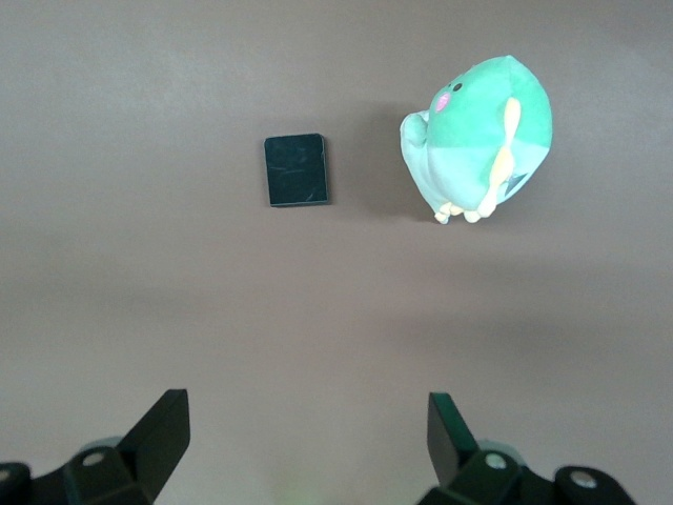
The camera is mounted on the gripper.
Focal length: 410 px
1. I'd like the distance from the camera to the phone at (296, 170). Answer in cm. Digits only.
49.8
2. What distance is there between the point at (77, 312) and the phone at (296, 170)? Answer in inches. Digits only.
14.2
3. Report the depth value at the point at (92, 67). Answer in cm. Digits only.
48.3
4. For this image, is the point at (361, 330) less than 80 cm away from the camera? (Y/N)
Y
